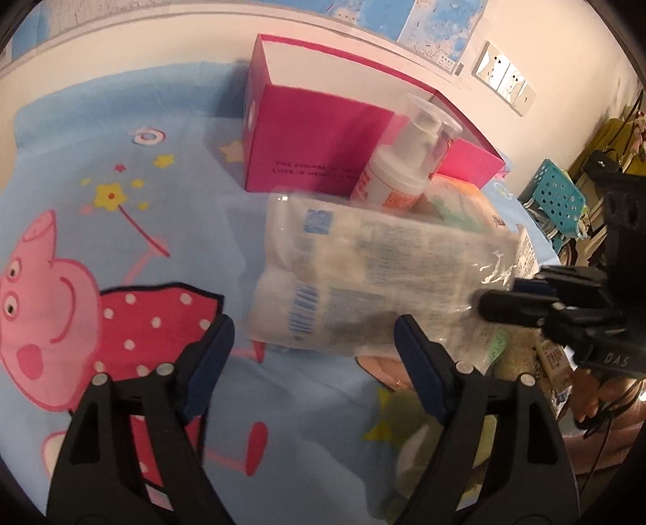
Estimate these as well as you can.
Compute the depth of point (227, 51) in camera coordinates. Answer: approximately 22.8 centimetres
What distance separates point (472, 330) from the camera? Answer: approximately 11.8 centimetres
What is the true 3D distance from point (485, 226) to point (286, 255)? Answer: approximately 16.9 centimetres
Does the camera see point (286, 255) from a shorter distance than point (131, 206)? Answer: yes
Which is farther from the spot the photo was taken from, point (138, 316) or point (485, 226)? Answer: point (485, 226)
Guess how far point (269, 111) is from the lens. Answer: approximately 13.5 centimetres
